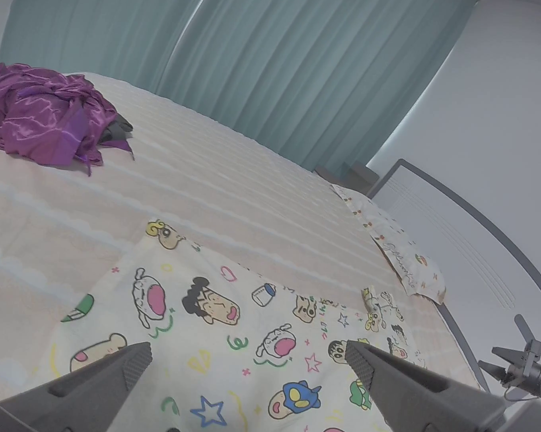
<question>Please compare the surface at <408, 277> and the surface at <122, 138> and say which is nearer to the camera.</question>
<answer>the surface at <122, 138></answer>
<question>How far is the surface at <222, 186> from me, looking through this camera? Use inches.</question>
<answer>17.0 in</answer>
<question>What's the range from the camera to the surface at <340, 307>? Use inches.</question>
<answer>12.0 in</answer>
